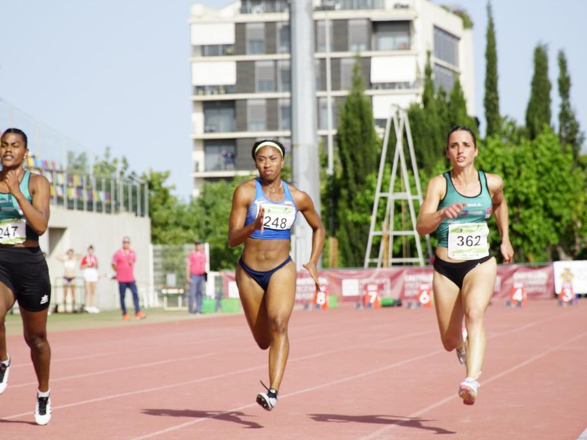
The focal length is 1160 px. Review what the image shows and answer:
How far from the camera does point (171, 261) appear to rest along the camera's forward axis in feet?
135

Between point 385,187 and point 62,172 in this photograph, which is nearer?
point 62,172

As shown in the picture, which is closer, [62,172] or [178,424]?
[178,424]

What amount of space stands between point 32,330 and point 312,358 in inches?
299

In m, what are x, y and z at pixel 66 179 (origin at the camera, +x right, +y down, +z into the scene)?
(-7.58, -1.35, 38.74)

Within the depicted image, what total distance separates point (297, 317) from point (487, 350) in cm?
1413

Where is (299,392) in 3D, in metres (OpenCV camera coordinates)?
(0.06, 1.70, 11.41)

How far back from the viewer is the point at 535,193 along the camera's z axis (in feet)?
178

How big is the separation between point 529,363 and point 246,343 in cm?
621

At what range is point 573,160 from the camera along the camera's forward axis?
2954 inches

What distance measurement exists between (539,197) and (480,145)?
15.9 feet

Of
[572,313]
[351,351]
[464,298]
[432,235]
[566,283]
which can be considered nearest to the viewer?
[464,298]

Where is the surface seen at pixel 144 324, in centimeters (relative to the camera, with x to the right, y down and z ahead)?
(-357, 250, 2784)

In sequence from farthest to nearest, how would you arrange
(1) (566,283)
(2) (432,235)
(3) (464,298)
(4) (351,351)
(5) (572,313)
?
(2) (432,235)
(1) (566,283)
(5) (572,313)
(4) (351,351)
(3) (464,298)

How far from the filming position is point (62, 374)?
13774mm

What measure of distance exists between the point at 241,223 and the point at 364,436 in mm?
1919

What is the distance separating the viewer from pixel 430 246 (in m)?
49.6

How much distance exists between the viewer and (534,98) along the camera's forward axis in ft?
232

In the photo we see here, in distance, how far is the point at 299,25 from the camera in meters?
42.0

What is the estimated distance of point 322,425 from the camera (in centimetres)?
885

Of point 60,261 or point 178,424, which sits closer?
point 178,424

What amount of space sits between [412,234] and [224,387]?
36433 mm

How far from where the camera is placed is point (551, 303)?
37.3 m
